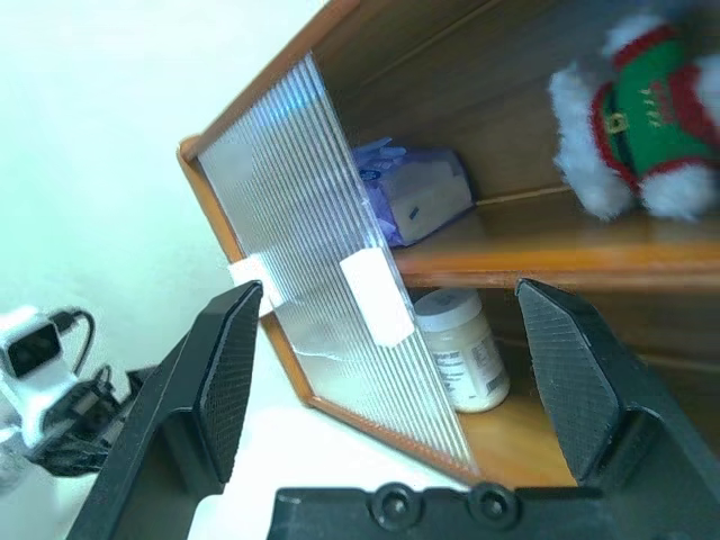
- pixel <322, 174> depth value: 27.7 centimeters
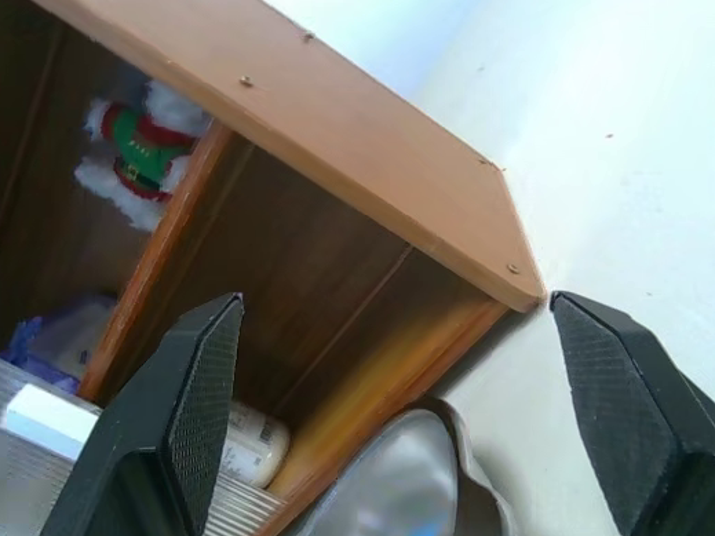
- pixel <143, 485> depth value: 6.9 centimeters
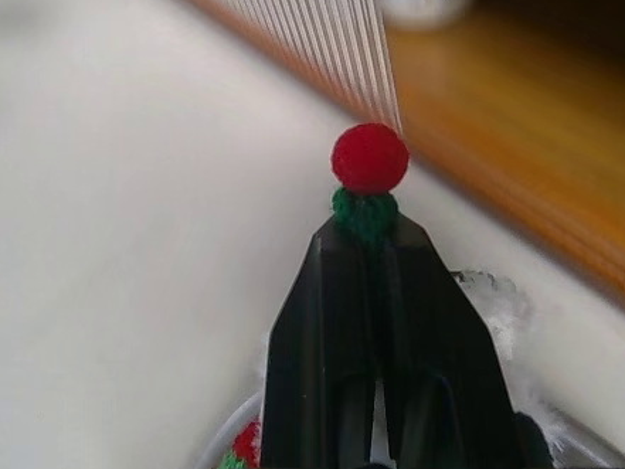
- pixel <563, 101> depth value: 22.0 centimeters
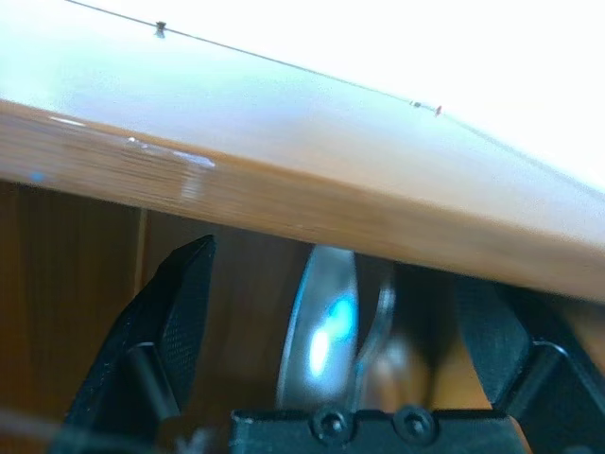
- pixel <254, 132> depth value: 6.7 centimeters
